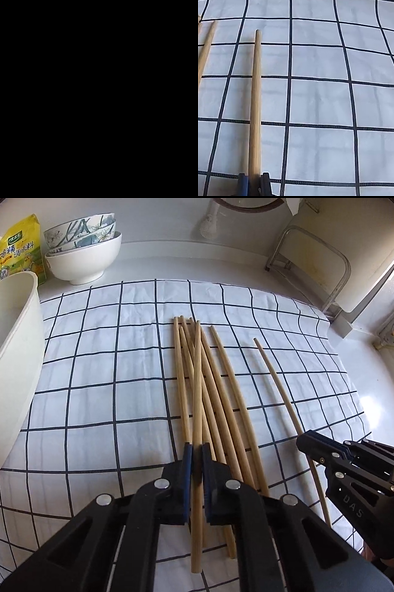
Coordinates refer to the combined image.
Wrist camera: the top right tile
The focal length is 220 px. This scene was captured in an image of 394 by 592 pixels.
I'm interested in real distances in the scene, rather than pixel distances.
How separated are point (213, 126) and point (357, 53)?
13.5 cm

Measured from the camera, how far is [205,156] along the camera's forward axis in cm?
13.3

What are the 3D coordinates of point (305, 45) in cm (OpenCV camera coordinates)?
(0.9, -4.7, 19.3)

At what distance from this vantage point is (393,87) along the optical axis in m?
0.172

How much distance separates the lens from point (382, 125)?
15.2 cm

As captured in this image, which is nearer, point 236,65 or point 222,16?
point 236,65

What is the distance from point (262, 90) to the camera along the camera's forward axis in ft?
0.537

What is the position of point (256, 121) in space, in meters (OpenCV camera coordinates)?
(-0.025, 0.015, 0.143)

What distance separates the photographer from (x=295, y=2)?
8.93 inches

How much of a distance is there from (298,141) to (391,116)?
7.5 centimetres

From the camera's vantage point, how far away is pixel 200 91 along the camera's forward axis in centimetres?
16.1

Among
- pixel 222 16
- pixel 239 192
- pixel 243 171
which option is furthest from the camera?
pixel 222 16

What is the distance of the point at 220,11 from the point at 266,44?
0.077 m

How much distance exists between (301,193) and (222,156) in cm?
5.6

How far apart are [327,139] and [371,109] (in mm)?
43

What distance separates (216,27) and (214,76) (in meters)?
0.065

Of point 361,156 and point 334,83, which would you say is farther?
point 334,83

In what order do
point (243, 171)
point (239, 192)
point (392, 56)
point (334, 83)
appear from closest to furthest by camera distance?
point (239, 192) < point (243, 171) < point (334, 83) < point (392, 56)

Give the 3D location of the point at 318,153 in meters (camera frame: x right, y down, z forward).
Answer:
(0.015, 0.035, 0.139)

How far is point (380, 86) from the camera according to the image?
0.172 metres

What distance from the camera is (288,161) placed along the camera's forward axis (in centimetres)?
13.5

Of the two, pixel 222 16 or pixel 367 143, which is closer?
pixel 367 143

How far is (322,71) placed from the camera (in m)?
0.177
